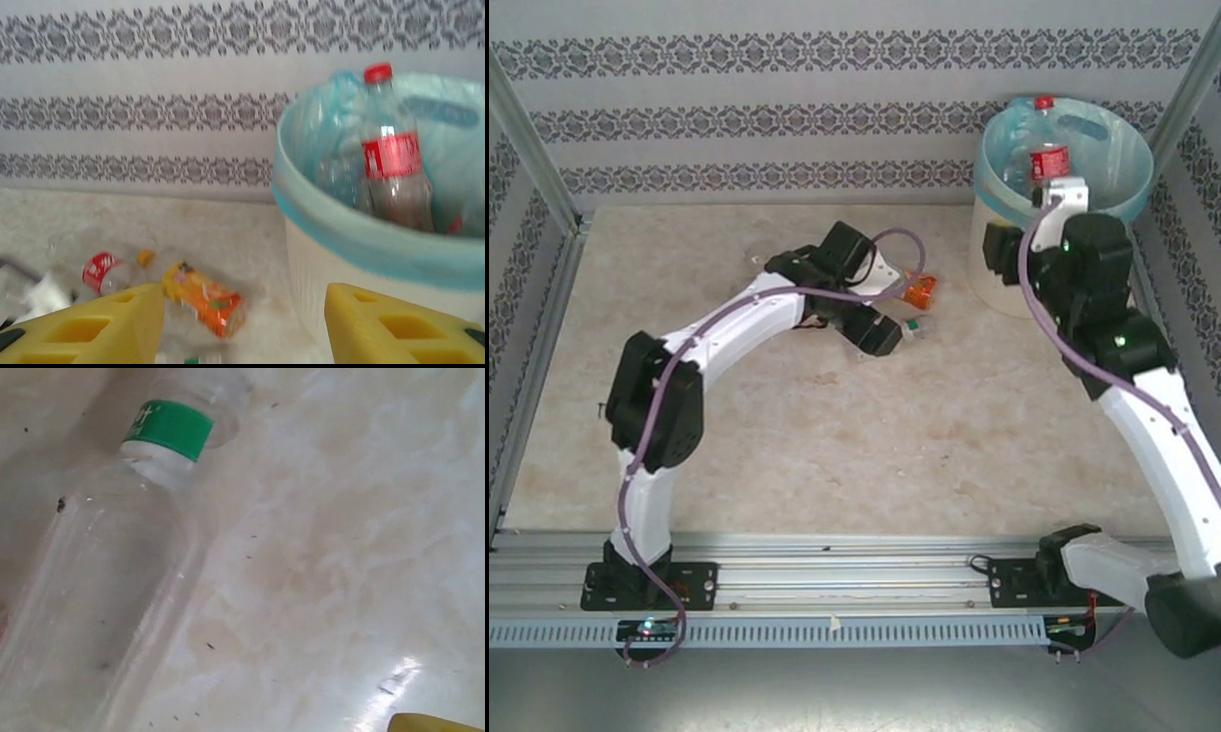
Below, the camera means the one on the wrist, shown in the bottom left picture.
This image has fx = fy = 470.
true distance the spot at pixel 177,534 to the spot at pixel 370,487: 98 millimeters
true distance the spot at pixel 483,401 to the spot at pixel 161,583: 192 millimeters
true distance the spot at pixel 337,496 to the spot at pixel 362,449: 27 millimeters
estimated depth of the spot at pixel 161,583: 209 millimeters
